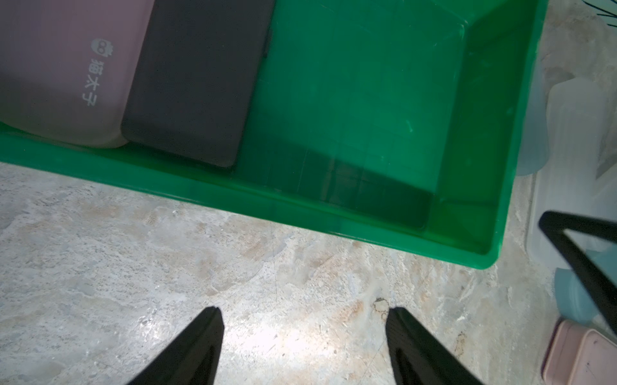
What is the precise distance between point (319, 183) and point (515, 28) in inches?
8.27

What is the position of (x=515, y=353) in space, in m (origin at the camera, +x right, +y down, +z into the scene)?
(0.263, 0.187, 0.269)

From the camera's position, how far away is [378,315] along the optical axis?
213mm

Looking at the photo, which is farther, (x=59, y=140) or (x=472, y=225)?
(x=472, y=225)

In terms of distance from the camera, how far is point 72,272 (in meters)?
0.147

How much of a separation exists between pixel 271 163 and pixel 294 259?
0.261 ft

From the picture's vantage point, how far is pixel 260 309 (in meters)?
0.181

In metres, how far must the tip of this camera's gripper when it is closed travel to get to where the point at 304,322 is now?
0.112

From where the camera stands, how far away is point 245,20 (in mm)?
144

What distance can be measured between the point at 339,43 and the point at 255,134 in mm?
108

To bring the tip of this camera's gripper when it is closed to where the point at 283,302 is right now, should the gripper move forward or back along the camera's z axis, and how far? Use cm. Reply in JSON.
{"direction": "forward", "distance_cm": 9.1}

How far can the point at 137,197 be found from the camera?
6.15 inches

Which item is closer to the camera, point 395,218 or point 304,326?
point 304,326

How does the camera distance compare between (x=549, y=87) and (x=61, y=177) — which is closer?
(x=61, y=177)

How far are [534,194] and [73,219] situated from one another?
466 mm

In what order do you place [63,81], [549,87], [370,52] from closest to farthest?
[63,81], [370,52], [549,87]

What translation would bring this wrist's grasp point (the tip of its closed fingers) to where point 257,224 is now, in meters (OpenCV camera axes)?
(-0.040, -0.027, 0.084)

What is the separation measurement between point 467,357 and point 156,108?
377 millimetres

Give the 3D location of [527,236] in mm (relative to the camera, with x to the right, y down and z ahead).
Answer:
(281, 50, 272)

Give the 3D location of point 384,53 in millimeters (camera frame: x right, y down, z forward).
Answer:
(75, -124, 203)

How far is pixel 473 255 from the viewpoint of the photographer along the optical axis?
16.2 centimetres

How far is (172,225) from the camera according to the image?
162 millimetres

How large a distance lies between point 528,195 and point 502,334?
0.538 feet

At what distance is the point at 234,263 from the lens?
0.175 meters

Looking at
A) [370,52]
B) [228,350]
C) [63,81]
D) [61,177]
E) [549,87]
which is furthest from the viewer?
[549,87]

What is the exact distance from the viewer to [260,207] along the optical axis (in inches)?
4.66

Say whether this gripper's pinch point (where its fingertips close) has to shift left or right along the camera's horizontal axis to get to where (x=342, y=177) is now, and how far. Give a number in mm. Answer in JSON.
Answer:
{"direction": "right", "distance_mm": 33}
